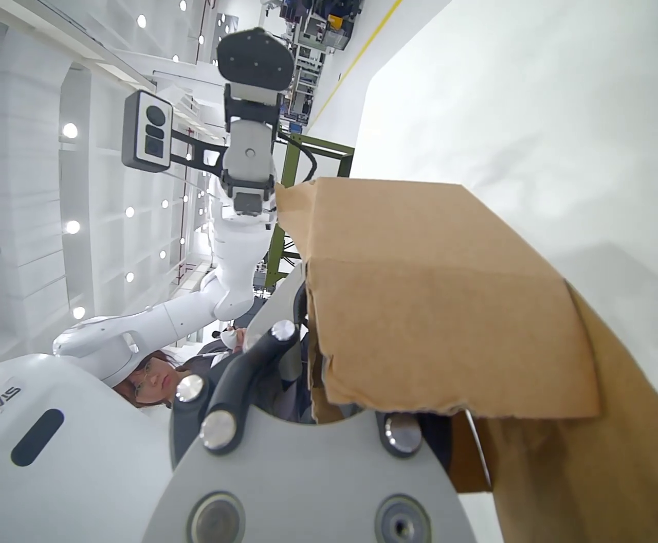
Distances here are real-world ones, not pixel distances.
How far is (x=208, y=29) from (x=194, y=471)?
8.32 meters

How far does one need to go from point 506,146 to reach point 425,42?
0.30 meters

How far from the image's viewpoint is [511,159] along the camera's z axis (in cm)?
22.8

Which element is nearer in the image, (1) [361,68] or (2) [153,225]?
(1) [361,68]

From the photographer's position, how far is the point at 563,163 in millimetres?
181

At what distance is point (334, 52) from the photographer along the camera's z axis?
12.129 feet

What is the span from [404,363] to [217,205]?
356 millimetres

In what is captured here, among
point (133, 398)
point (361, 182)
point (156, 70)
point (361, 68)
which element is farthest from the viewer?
point (156, 70)

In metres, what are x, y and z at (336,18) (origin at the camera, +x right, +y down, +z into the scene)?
(0.180, -3.087, 2.912)

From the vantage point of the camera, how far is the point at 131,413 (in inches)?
12.92

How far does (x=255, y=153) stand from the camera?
22.9cm

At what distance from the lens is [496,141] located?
0.809ft

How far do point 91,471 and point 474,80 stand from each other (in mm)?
639

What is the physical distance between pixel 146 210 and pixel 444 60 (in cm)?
682.0

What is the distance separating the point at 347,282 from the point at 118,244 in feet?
21.06

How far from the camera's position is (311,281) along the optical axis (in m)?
0.07

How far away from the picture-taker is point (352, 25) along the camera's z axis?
9.808 ft

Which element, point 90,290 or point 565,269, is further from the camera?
point 90,290

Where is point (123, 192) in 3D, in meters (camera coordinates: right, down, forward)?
(-4.108, -1.432, 4.841)

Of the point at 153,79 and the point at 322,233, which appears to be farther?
the point at 153,79

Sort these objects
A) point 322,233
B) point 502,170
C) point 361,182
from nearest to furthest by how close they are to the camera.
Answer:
point 322,233 < point 361,182 < point 502,170

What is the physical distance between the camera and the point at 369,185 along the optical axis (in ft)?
0.39

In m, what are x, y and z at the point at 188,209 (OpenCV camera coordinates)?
(-3.692, -1.434, 6.648)
